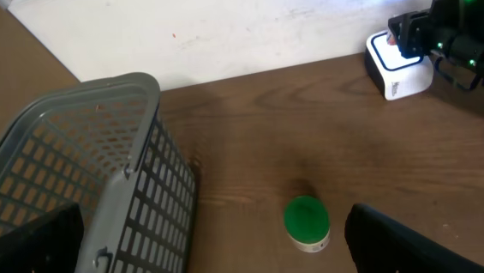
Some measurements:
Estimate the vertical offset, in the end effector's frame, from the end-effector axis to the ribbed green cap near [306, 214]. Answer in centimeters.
Shift 23.6cm down.
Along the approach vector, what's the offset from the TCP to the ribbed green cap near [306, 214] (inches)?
9.4in along the approach axis.
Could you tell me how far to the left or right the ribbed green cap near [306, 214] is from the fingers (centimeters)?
About 14.0cm to the right, I think.
